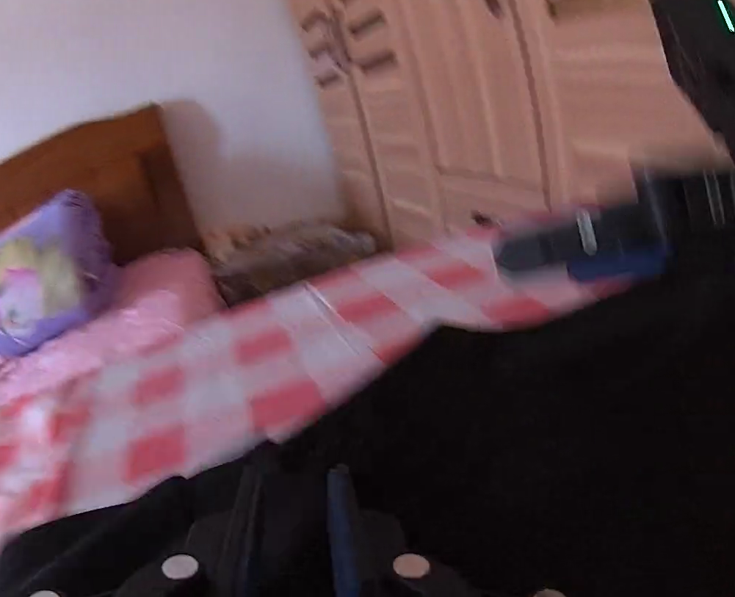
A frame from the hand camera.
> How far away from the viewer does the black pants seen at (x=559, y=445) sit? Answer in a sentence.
That's 0.231m.
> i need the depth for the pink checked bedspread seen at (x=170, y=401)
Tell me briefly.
Depth: 0.382m.
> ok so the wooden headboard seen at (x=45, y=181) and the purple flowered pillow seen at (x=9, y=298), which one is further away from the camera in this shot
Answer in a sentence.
It's the wooden headboard.
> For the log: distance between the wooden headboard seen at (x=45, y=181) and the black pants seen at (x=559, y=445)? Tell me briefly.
Straight line: 1.769m.
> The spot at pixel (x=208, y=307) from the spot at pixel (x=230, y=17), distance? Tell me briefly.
About 1.254m.
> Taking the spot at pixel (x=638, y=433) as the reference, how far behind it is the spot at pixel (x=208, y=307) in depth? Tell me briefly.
0.846m more distance.
